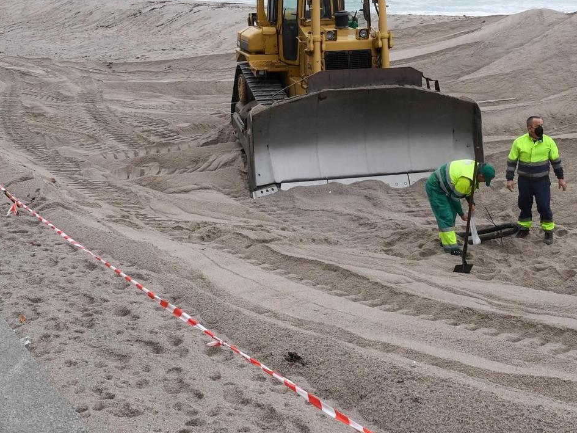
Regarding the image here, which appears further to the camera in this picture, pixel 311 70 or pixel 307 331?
pixel 311 70

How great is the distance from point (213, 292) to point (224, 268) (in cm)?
58

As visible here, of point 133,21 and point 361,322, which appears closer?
point 361,322

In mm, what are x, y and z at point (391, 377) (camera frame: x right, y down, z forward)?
(624, 962, 5115)

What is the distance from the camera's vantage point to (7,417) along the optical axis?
429 cm

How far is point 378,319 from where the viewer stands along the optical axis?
6.06 metres

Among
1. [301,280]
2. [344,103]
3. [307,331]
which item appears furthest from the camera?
[344,103]

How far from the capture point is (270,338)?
5743 millimetres

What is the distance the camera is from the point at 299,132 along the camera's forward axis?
30.4ft

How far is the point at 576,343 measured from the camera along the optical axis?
18.4ft

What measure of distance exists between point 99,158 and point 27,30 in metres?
21.2

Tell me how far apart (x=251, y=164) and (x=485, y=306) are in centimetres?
374

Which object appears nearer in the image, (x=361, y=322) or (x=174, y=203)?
(x=361, y=322)

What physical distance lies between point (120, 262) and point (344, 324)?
2209mm

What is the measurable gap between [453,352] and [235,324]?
1.52m

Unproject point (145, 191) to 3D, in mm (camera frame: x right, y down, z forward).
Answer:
(-1654, -299, 9805)

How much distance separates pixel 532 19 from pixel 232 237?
33.5 feet

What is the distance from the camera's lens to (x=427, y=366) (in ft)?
17.2

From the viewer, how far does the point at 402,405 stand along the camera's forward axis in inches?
191

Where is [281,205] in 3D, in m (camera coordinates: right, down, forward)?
(-0.08, -0.12, 8.96)

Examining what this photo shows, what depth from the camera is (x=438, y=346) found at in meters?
5.57

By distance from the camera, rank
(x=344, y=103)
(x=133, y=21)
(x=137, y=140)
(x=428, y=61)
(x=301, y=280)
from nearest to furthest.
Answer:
1. (x=301, y=280)
2. (x=344, y=103)
3. (x=137, y=140)
4. (x=428, y=61)
5. (x=133, y=21)

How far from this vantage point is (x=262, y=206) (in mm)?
9017
